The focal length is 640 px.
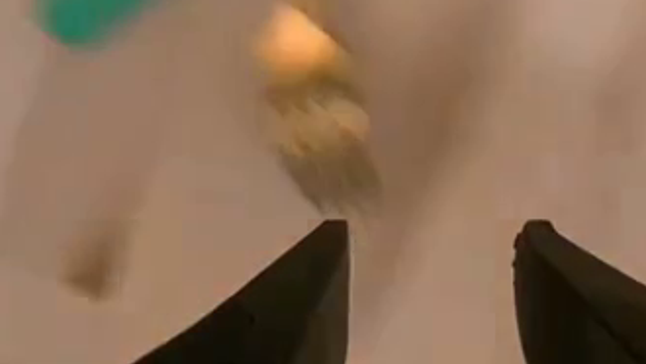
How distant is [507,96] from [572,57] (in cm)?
2.4

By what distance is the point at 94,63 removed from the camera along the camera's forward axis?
0.215 metres

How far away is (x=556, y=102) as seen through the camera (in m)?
0.199

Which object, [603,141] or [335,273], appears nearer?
[335,273]

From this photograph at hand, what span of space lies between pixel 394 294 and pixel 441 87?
0.242 feet

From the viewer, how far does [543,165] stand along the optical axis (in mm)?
204

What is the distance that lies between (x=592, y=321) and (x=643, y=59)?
14.8cm

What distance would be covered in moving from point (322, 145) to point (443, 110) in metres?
0.042

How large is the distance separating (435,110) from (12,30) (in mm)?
143

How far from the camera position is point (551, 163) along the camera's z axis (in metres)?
0.204

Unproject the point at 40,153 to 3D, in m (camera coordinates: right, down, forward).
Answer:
(-0.097, -0.010, 0.225)

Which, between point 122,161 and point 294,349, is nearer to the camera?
point 294,349

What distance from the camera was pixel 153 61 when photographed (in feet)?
0.696

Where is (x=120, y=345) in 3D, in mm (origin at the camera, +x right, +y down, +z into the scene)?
(-73, 59, 239)

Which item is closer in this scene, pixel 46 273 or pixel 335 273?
pixel 335 273

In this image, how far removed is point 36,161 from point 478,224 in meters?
0.154

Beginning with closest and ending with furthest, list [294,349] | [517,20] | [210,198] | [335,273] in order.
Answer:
[294,349] < [335,273] < [517,20] < [210,198]

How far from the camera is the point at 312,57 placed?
0.205m

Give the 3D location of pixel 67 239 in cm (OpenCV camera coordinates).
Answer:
(-8.9, 2.0, 23.2)

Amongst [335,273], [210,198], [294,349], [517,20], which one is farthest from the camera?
[210,198]

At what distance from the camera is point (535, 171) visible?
0.673 ft

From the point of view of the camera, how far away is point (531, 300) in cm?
9.4

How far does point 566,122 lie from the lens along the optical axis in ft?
0.657
